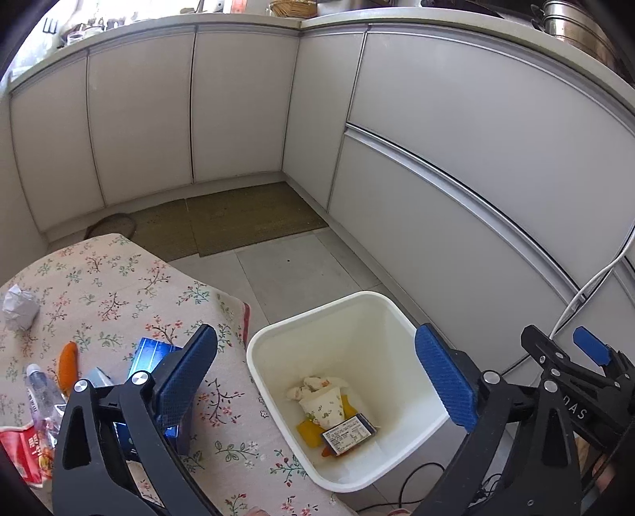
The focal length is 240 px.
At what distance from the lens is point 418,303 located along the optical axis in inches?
23.04

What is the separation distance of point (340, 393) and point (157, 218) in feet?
2.894

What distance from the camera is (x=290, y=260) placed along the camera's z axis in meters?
0.772

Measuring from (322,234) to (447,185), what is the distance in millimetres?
524

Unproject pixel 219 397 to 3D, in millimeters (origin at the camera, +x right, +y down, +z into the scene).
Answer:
(-104, 147, 215)

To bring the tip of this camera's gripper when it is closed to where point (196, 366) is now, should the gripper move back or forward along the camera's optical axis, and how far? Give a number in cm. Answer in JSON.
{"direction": "back", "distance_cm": 4.6}

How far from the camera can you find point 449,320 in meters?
0.507

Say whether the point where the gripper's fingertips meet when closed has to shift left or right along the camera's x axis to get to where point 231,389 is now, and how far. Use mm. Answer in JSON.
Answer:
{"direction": "left", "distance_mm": 92}

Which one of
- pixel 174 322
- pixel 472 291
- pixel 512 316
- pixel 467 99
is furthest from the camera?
pixel 472 291

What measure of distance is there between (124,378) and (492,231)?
61.1 cm

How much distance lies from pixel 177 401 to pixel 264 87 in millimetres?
998

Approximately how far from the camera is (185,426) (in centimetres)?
17.0

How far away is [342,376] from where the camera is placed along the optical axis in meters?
0.483

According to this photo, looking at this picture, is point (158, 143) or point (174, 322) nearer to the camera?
point (174, 322)

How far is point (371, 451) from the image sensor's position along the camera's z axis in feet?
1.191

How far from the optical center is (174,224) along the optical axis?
802mm

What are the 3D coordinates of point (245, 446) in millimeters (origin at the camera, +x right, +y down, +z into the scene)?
(-71, 185, 182)

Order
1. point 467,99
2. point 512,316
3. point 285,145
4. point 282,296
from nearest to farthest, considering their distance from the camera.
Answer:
point 467,99 → point 512,316 → point 282,296 → point 285,145

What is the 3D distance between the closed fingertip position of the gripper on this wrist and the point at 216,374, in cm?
17.9

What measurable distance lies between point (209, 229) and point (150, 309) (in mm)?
592

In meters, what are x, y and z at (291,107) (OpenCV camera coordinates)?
(-0.106, -0.616, 0.857)

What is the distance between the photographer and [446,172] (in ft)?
1.382

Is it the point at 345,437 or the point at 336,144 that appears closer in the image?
the point at 345,437

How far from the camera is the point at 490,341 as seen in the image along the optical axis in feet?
1.338

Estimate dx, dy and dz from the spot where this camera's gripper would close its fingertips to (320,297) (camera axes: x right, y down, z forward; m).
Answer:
(0.008, 0.073, 0.550)

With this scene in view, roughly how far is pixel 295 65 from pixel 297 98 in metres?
0.153
